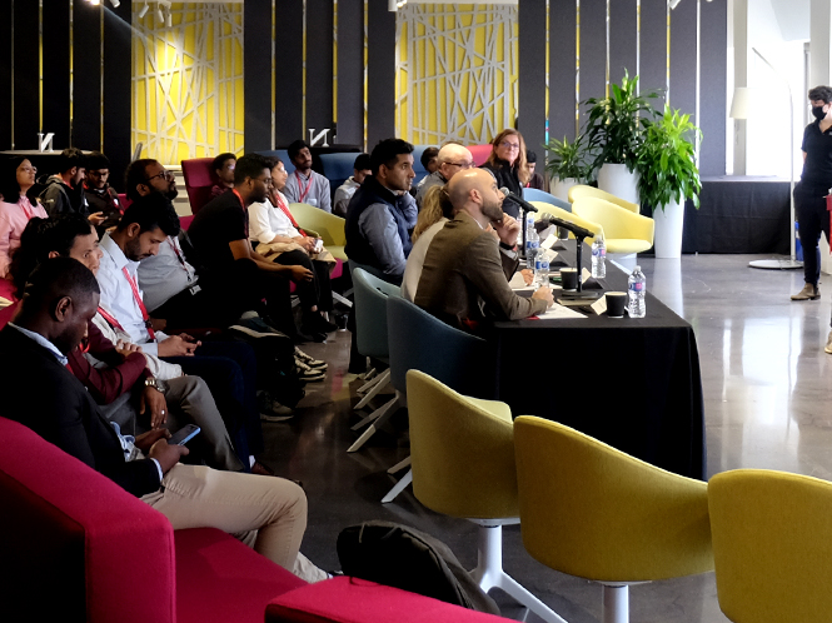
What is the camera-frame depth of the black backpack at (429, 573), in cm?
233.6
